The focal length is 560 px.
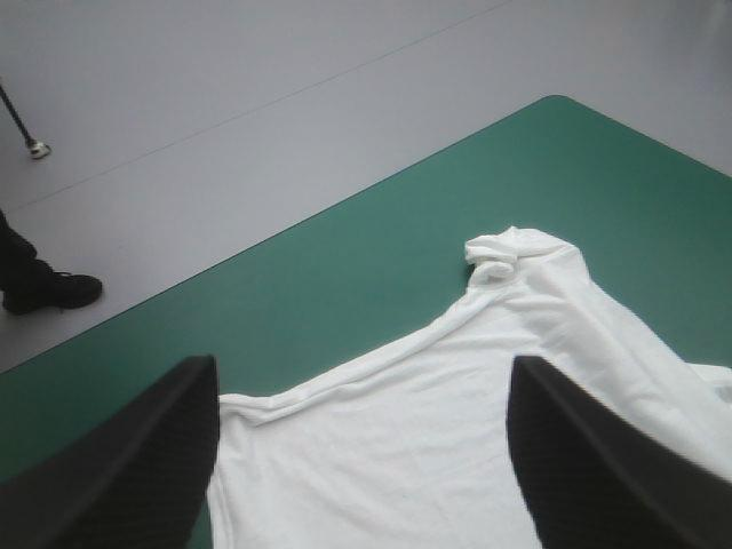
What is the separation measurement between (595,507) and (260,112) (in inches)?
41.42

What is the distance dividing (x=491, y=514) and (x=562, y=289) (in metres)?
0.27

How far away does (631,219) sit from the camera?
0.77 m

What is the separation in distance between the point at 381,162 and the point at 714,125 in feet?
1.79

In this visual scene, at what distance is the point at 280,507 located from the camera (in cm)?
53.6

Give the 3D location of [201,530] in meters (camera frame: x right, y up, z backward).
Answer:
(-0.147, -0.263, -0.528)

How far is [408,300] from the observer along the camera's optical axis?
70.0 centimetres

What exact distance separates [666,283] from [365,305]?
36.5cm

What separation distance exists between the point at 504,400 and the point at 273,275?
330 millimetres

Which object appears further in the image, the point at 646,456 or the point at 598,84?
the point at 598,84

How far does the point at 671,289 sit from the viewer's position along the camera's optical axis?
682 mm

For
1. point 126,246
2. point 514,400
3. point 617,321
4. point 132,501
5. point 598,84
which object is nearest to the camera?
point 132,501

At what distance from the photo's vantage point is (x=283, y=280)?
0.74m

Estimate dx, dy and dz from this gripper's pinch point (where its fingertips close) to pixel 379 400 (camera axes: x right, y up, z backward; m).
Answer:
(0.017, -0.134, -0.486)

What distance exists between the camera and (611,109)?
3.249 ft

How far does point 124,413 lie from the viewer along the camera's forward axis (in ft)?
0.29

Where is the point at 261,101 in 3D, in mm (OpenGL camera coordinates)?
(-193, 281, -1095)

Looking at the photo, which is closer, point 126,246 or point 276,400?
point 276,400

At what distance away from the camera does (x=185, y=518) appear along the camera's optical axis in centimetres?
10.3

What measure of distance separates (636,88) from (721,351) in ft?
1.90

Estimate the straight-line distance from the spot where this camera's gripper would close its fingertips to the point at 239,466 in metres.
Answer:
0.50

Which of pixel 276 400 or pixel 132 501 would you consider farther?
pixel 276 400

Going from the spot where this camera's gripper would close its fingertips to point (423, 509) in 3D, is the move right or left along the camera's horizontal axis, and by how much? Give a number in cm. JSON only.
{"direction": "right", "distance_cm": 5.6}

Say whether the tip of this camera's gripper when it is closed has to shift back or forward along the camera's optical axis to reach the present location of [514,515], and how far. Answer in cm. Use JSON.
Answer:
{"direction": "forward", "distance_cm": 39.6}

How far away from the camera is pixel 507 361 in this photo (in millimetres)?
627

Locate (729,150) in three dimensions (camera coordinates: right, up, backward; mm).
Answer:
(569, 149, -885)

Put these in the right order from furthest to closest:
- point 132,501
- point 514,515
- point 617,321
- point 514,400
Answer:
1. point 617,321
2. point 514,515
3. point 514,400
4. point 132,501
